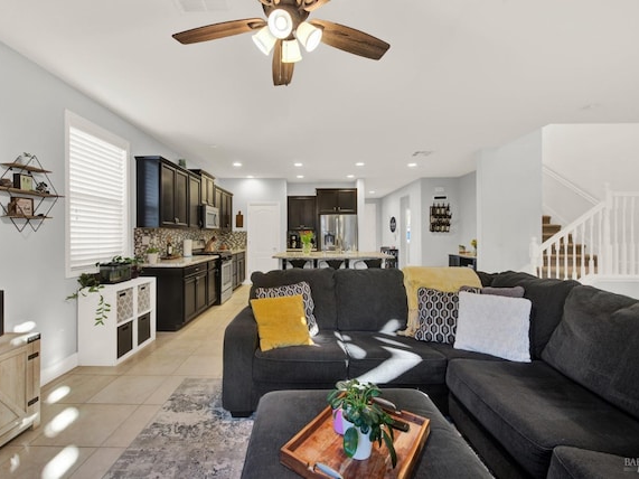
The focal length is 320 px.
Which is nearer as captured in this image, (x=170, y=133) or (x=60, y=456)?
(x=60, y=456)

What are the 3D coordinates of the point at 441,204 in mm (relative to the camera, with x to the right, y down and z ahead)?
(2967, -864, 8014)

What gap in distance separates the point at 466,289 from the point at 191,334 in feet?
10.7

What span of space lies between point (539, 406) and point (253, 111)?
3.58 meters

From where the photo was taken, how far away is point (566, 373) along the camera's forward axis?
6.24ft

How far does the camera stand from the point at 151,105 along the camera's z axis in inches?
135

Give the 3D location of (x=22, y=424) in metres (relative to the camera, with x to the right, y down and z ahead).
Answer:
(-1.87, 1.17, 1.94)

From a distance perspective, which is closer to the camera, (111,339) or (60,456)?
(60,456)

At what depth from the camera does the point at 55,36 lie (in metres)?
2.22

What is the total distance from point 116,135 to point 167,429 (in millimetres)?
3283

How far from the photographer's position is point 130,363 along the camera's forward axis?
3138 millimetres

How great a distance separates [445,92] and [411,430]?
3.13 meters

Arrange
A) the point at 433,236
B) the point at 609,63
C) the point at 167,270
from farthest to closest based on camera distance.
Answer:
the point at 433,236, the point at 167,270, the point at 609,63

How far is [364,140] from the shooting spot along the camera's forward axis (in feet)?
16.0

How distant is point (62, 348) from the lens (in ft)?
9.43

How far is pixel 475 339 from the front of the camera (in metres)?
2.28

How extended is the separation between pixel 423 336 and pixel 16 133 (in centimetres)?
353

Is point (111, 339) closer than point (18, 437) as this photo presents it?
No

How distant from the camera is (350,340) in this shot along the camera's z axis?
8.07ft

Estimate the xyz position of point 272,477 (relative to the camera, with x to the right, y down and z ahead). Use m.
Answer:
(-0.16, 0.79, 1.06)

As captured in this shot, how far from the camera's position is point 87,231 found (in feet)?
10.9

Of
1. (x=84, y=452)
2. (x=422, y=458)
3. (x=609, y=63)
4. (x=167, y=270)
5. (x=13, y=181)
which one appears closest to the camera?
(x=422, y=458)

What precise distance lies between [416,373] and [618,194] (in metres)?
4.22
